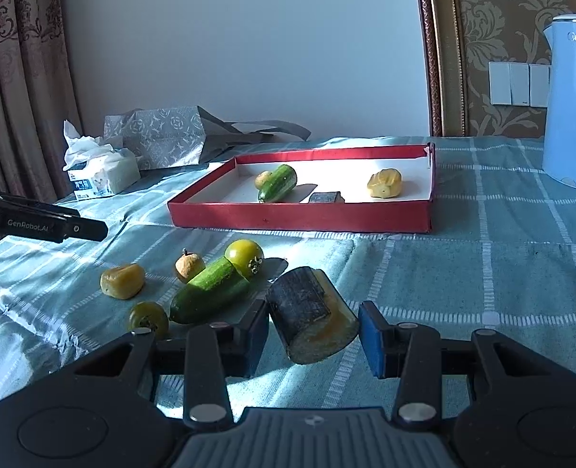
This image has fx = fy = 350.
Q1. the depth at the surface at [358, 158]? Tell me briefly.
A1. From the lens, the surface at [358, 158] is about 0.507m away.

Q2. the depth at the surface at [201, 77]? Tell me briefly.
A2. From the lens, the surface at [201, 77] is about 0.934m away.

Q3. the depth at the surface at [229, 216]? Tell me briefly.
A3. From the lens, the surface at [229, 216] is about 0.401m away.

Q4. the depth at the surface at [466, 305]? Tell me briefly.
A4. From the lens, the surface at [466, 305] is about 0.234m away.

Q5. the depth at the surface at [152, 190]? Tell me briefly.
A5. From the lens, the surface at [152, 190] is about 0.604m away.

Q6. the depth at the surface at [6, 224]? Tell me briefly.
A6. From the lens, the surface at [6, 224] is about 0.194m away.

